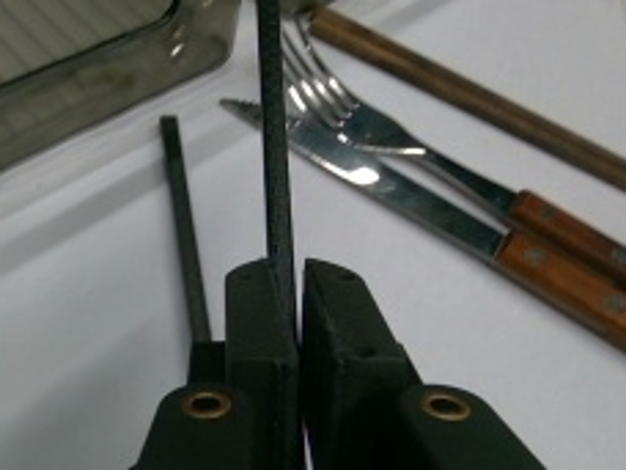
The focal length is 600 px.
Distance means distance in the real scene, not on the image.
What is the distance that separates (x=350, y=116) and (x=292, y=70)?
0.03 metres

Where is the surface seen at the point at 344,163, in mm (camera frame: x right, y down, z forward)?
(10, -24, 212)

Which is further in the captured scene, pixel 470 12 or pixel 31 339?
pixel 470 12

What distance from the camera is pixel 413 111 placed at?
239 millimetres

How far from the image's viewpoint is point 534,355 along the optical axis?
0.19 metres

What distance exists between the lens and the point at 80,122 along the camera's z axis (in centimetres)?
18.7

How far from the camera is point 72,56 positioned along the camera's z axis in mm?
167

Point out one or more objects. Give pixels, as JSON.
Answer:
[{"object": "black chopstick", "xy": [275, 149]}]

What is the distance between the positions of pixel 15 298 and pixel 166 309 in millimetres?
42

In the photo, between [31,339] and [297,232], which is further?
[297,232]

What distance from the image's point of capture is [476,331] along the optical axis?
189 millimetres

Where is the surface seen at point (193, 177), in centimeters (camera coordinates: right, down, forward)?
(-4.0, -1.9, 19.5)

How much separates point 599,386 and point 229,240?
12.0cm

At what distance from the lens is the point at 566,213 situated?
0.701 feet

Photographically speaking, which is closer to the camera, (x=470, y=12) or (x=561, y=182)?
(x=561, y=182)

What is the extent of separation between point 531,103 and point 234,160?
0.436ft

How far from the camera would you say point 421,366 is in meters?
0.18

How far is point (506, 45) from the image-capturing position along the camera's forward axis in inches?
11.11
